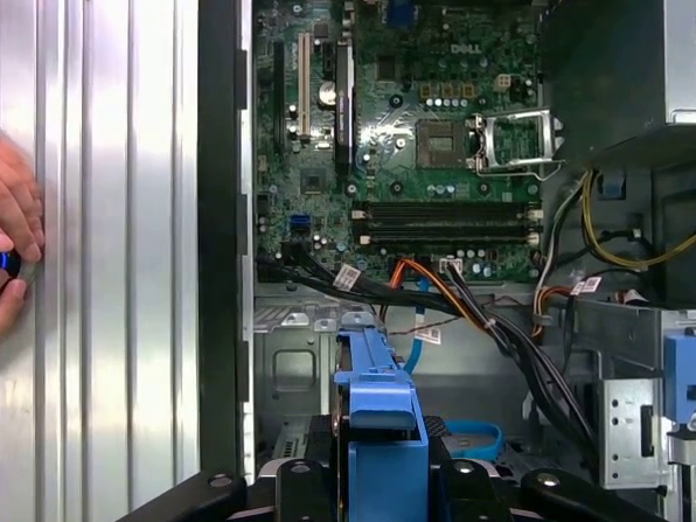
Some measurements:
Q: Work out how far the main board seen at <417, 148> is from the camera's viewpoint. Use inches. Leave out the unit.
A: 15.6
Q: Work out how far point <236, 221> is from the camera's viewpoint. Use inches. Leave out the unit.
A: 9.4
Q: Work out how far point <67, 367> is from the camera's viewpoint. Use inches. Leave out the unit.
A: 15.9
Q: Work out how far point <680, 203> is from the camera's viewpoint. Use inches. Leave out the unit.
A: 15.1
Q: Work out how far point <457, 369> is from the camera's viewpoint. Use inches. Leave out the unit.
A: 16.4
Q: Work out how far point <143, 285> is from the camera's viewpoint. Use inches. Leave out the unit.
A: 16.0
